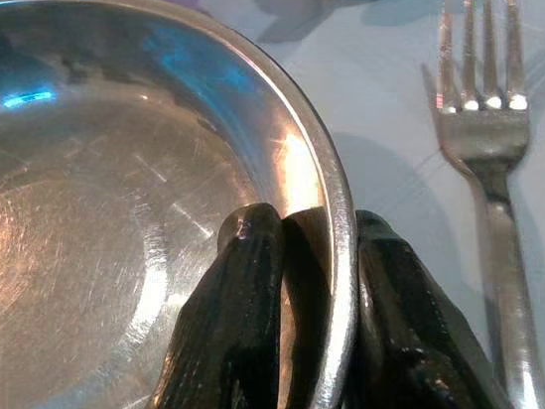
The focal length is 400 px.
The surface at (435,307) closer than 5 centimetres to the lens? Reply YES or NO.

NO

